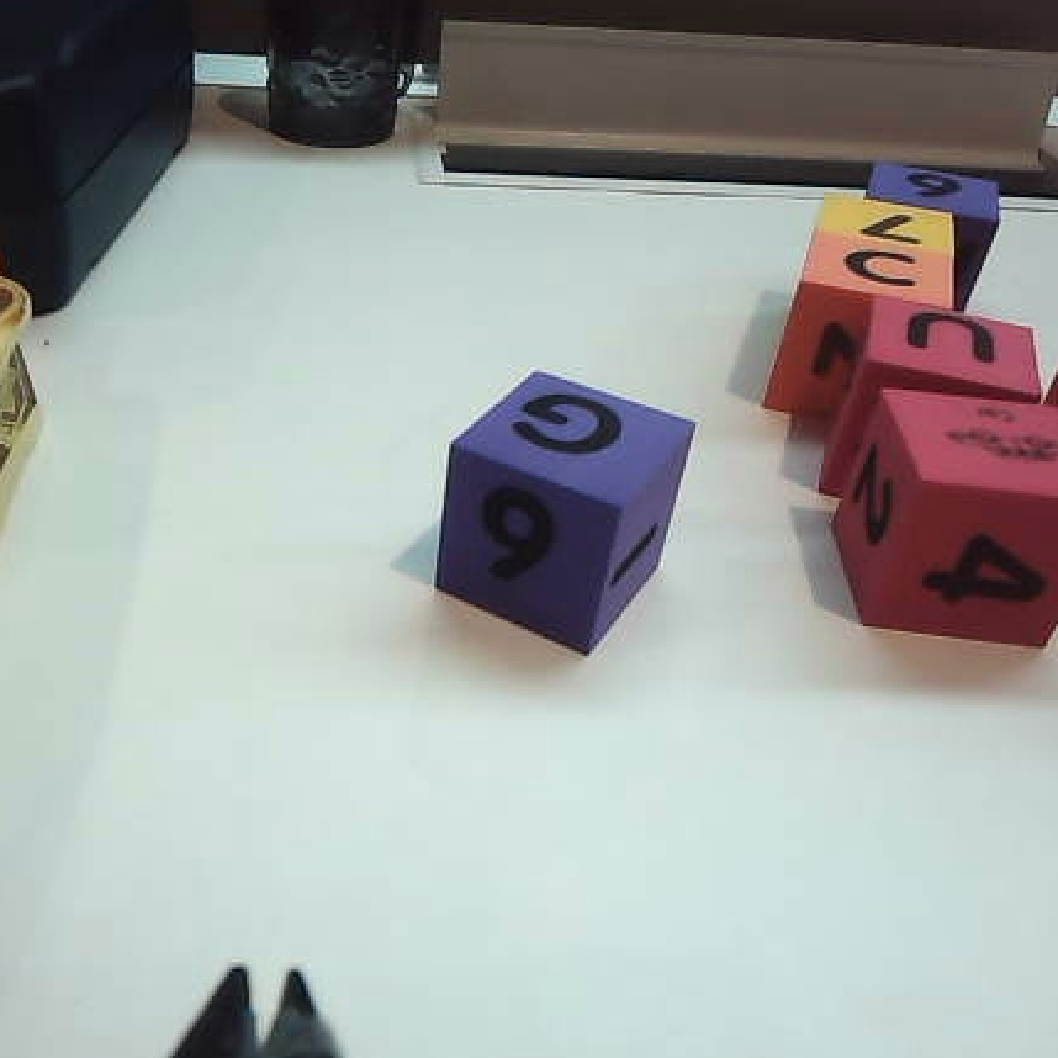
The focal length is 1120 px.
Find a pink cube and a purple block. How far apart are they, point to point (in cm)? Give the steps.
Pink cube: at (972, 524), depth ≈ 29.7 cm
Purple block: at (565, 474), depth ≈ 28.4 cm
Difference in the image plane ≈ 11.0 cm
Depth difference = 29.7 - 28.4 = 1.3 cm
Distance = √(difference in the image plane² + depth difference²) = √(11.0² + 1.3²) = 11.1 cm
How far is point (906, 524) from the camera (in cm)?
30.1
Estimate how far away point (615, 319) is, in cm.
47.2
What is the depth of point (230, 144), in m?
0.620
